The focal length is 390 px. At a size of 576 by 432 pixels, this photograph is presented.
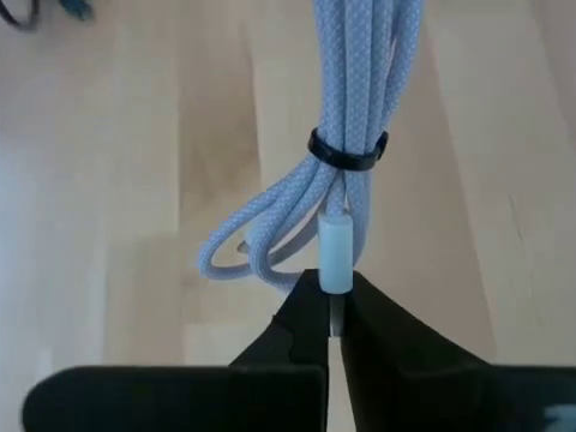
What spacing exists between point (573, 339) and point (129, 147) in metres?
0.23

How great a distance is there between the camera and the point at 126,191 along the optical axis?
8.67 inches

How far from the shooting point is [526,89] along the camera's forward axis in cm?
17.3

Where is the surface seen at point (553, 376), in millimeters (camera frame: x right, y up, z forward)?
(24, -15, 35)

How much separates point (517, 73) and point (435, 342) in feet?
0.53

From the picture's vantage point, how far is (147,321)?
198mm

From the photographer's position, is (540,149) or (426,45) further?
(426,45)

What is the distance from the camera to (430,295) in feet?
0.54

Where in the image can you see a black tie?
[347,161]

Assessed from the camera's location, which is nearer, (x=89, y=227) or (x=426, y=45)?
(x=426, y=45)

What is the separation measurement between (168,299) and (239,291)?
3.9 centimetres

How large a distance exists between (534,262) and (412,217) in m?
0.05

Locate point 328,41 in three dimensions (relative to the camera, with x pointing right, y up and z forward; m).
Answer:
(0.008, 0.036, 0.079)

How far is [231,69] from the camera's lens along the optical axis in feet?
0.72

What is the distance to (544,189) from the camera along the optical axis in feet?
0.53

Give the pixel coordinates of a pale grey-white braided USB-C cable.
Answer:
(364, 83)

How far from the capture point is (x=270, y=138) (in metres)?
0.20

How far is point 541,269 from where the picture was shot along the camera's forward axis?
15.5 centimetres
